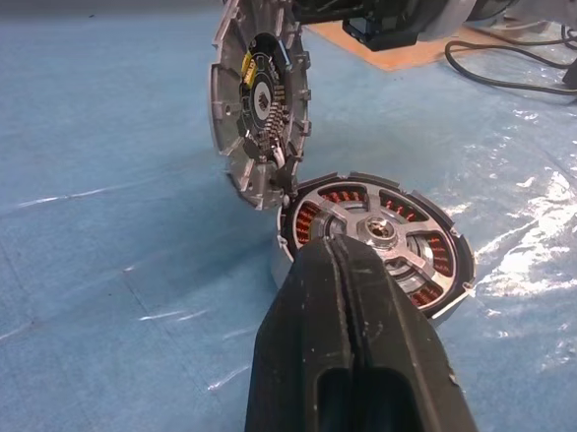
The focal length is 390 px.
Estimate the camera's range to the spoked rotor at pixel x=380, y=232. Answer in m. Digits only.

0.188

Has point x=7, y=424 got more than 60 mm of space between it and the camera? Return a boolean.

True

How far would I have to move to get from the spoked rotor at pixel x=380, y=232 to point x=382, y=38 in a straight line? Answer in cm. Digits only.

10.2

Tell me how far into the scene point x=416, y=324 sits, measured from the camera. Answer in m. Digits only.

0.067

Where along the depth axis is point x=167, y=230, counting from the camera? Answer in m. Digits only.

0.206

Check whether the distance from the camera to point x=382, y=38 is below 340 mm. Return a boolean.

True

